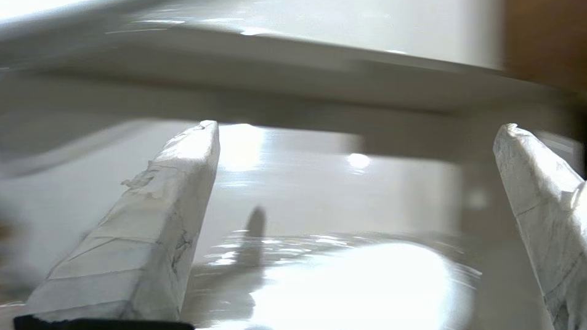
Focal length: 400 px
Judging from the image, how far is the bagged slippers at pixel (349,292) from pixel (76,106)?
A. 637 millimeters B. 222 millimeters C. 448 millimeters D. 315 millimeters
D

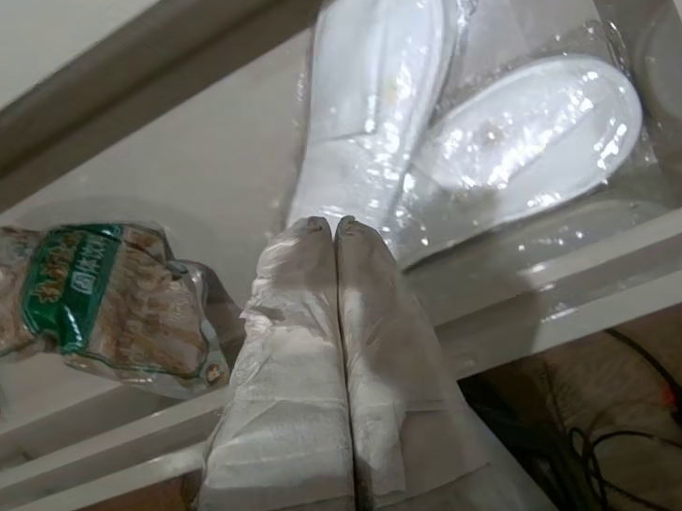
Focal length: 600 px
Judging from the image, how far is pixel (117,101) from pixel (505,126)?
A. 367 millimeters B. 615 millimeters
A

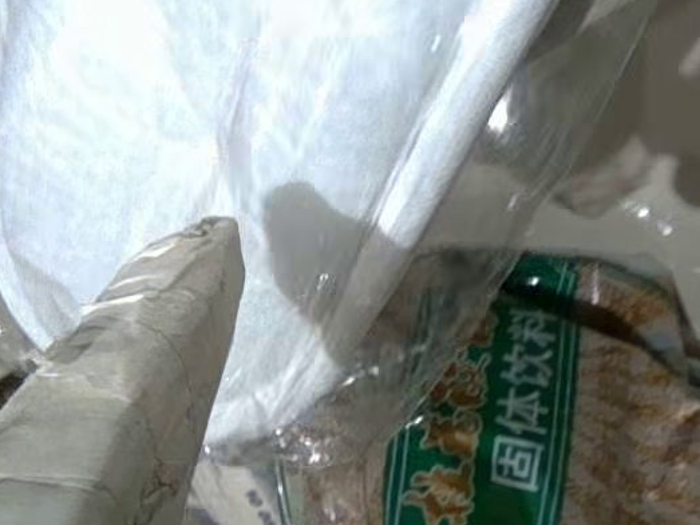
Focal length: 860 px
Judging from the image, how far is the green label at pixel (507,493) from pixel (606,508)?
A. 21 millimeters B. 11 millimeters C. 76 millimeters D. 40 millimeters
D

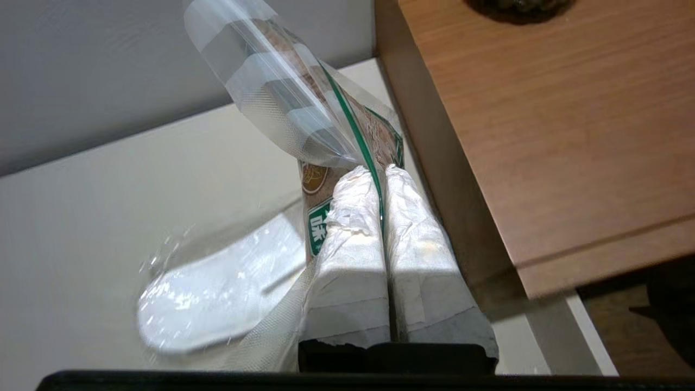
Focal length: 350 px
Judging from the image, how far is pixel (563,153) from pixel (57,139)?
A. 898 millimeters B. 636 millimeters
B

